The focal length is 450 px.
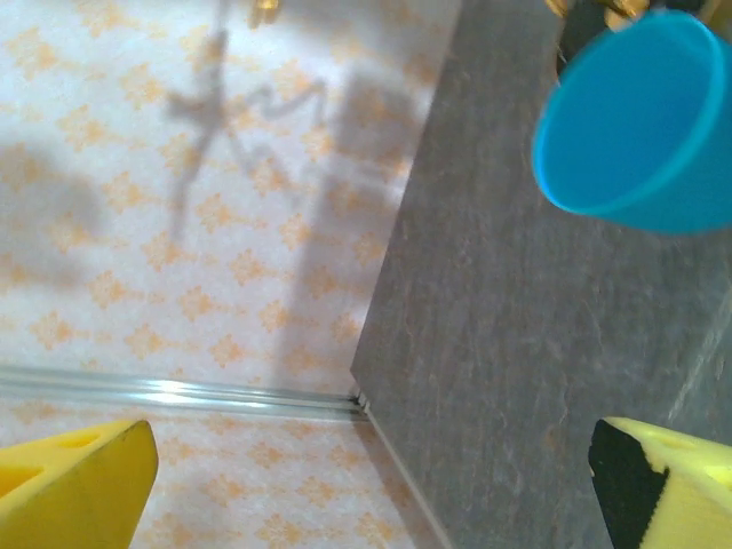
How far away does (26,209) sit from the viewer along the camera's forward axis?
0.586 m

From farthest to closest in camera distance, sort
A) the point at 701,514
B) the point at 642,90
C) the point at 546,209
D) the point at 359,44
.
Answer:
the point at 359,44 → the point at 546,209 → the point at 642,90 → the point at 701,514

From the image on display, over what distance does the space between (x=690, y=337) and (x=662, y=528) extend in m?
0.287

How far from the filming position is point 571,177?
0.222 meters

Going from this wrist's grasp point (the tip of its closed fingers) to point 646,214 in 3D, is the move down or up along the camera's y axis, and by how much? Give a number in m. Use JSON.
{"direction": "up", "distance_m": 0.060}

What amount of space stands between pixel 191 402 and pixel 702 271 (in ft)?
2.205

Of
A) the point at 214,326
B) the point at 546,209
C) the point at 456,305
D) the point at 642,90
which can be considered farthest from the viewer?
the point at 214,326

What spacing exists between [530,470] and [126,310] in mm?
577

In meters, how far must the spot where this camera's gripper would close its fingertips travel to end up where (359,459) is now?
0.663

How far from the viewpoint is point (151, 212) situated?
63.6cm

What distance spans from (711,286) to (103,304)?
70.4cm

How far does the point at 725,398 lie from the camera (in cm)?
27.4

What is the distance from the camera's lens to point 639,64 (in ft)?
0.648

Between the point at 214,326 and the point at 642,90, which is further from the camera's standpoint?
the point at 214,326

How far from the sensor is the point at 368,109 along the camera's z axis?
0.690m

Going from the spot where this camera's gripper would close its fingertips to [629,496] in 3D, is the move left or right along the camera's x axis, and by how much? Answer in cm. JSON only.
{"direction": "right", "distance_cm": 4.6}

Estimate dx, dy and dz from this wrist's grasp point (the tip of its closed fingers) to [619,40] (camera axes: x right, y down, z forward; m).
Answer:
(0.112, -0.138, 0.102)

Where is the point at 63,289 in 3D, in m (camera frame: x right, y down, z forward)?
(-0.418, 0.020, 0.628)

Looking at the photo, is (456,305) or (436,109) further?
(436,109)

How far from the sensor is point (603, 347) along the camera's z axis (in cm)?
35.7

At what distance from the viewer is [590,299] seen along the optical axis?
0.376m

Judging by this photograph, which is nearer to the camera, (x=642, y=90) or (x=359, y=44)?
(x=642, y=90)

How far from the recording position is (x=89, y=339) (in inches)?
25.88

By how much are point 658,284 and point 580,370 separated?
93 mm

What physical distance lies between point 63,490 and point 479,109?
0.603 m

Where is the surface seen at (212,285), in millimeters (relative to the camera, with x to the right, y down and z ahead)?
(-229, 15, 693)

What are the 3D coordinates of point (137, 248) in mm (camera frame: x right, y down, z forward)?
(-320, -39, 643)
